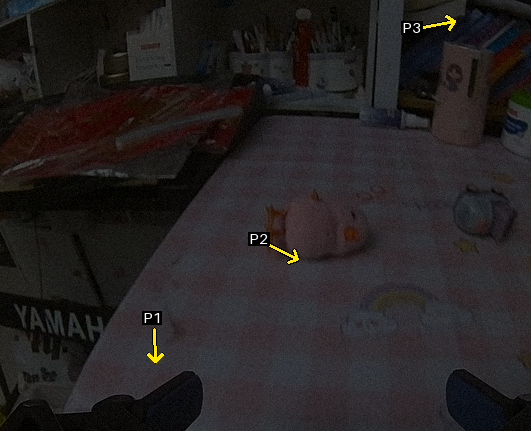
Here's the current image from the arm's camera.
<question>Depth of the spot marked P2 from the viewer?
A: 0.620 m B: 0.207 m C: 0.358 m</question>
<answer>C: 0.358 m</answer>
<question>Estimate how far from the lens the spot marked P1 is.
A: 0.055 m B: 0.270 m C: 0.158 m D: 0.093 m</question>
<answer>B: 0.270 m</answer>
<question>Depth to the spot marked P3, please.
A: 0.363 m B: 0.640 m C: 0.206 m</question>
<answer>B: 0.640 m</answer>
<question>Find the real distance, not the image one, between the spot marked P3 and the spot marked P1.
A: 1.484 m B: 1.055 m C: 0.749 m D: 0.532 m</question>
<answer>C: 0.749 m</answer>
